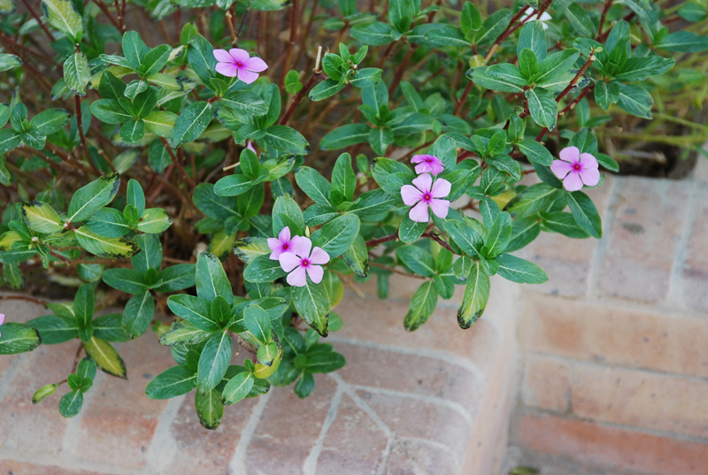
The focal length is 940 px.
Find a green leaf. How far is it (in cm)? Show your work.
Pixel: (474, 296)
Edge pixels: (465, 328), (480, 263)
Size in the image = √((480 - 465)² + (328 - 263)²) = 67 px
Actual size ≈ 5.2 cm
Distance from the camera = focal length · actual size / size in the image = 940 · 5.2 / 67 = 73.0 cm
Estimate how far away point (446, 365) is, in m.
0.938
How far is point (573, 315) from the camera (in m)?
1.044
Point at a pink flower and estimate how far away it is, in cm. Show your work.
Pixel: (239, 65)
Edge pixels: (214, 57), (265, 70)
Size in the image = √((265 - 214)² + (70 - 57)²) = 53 px
Actual size ≈ 4.2 cm
Distance from the camera = focal length · actual size / size in the image = 940 · 4.2 / 53 = 74.5 cm
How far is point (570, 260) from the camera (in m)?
1.048
